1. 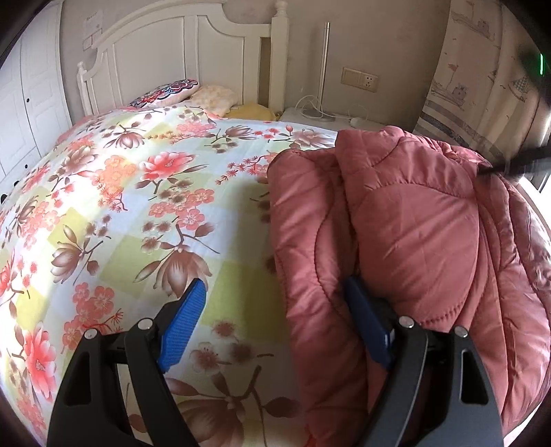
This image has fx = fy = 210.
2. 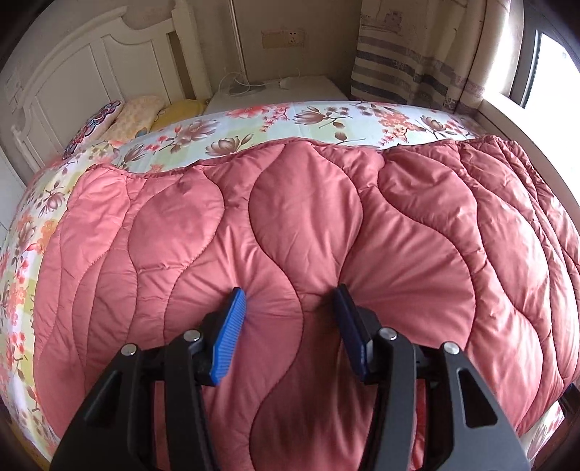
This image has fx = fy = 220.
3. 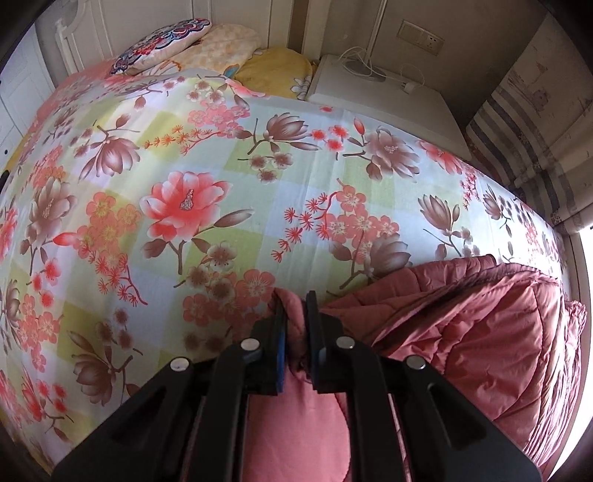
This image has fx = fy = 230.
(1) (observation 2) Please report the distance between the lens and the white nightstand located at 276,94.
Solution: About 69.5 cm.
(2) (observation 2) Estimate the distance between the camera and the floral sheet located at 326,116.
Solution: About 29.0 cm.
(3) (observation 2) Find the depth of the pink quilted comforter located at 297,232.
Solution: It's about 12.0 cm away.
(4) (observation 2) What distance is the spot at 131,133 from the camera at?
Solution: 59.6 cm, roughly.
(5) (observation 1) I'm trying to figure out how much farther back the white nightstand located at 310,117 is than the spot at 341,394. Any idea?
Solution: The white nightstand located at 310,117 is 73.6 cm farther back.
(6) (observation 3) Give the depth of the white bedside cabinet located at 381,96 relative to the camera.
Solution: It's 54.5 cm away.
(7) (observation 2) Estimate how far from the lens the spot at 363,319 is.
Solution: I'd say 8.1 cm.
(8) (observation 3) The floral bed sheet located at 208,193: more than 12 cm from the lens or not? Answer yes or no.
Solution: Yes.
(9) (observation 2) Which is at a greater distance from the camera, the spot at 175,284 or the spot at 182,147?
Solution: I'd go with the spot at 182,147.
